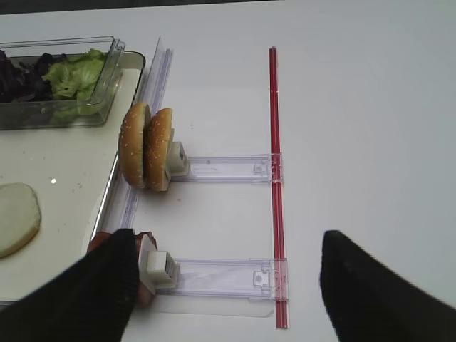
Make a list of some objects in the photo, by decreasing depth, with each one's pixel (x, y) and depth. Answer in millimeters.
- green lettuce: [76, 78], 491 mm
- purple lettuce: [23, 82], 477 mm
- clear plastic container: [94, 110], 451 mm
- beige tray: [68, 169], 428 mm
- white plastic block: [177, 162], 387 mm
- round beige patty: [20, 214], 378 mm
- clear plastic rail: [252, 279], 331 mm
- red rod: [281, 318], 309 mm
- white plastic block: [162, 270], 299 mm

